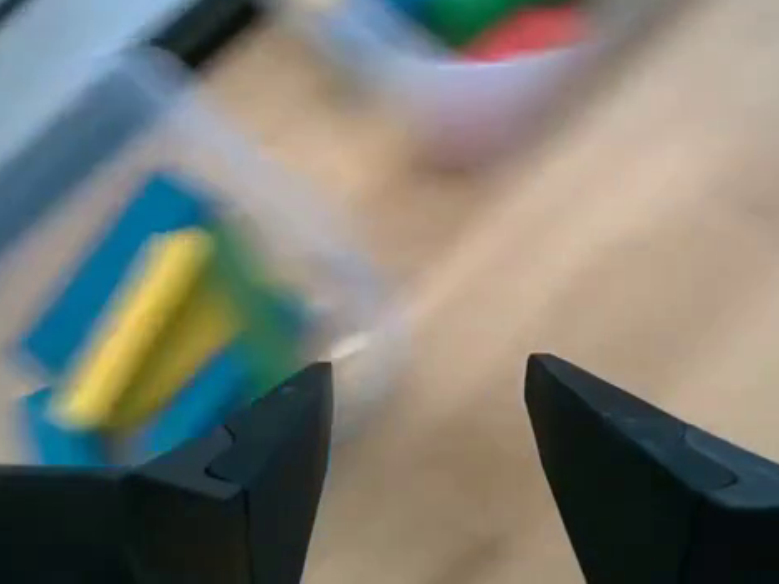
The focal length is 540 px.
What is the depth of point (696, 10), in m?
0.232
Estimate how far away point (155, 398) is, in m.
0.196
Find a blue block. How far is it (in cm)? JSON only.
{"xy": [167, 208], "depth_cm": 20.3}
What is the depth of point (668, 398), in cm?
19.9
